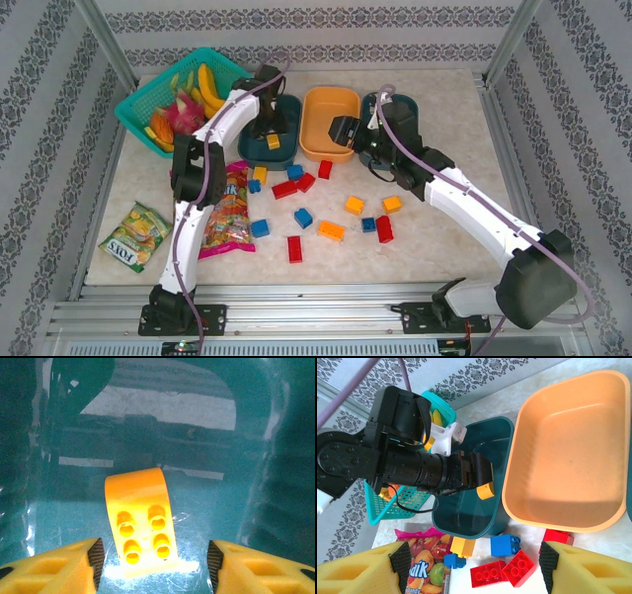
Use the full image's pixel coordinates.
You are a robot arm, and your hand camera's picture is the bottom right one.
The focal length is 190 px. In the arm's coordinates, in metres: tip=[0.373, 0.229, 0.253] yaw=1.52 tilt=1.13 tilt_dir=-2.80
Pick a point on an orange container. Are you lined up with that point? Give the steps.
Orange container: pixel (563, 451)
Where the gripper would land if lowered vertically: (589, 576)
Offset right in the picture: about 0.015 m (as if seen from straight overhead; perspective puts the point's pixel left of the landing spot)
Offset up in the picture: about 0.197 m
Picture right, in the arm's axes = (cos(yaw), sin(yaw)) = (cos(1.52), sin(1.52)) = (0.051, 0.999)
Picture up, in the arm's axes = (-sin(yaw), cos(yaw)) = (-0.999, 0.051)
Move = offset right * picture right + offset up * picture up = 0.015 * (0.051, 0.999) + 0.197 * (-0.999, 0.051) = (-0.196, 0.025) m
New position = tip + move = (0.373, 0.229) + (-0.196, 0.025) = (0.177, 0.254) m
Distance to move = sqrt((-0.196)^2 + 0.025^2) = 0.198 m
Lined up (within 0.02 m)? 0.198 >= 0.02, so no
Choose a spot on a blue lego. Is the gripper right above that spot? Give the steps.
Blue lego: pixel (504, 545)
Where the gripper would land if lowered vertically: (589, 576)
Offset right in the picture: about -0.106 m
Offset up in the picture: about 0.051 m
Picture right, in the arm's axes = (cos(yaw), sin(yaw)) = (cos(1.52), sin(1.52)) = (0.051, 0.999)
Picture up, in the arm's axes = (-sin(yaw), cos(yaw)) = (-0.999, 0.051)
Move = offset right * picture right + offset up * picture up = -0.106 * (0.051, 0.999) + 0.051 * (-0.999, 0.051) = (-0.056, -0.103) m
New position = tip + move = (0.373, 0.229) + (-0.056, -0.103) = (0.317, 0.126) m
Distance to move = sqrt((-0.056)^2 + (-0.103)^2) = 0.117 m
Lined up (within 0.02 m)? 0.117 >= 0.02, so no
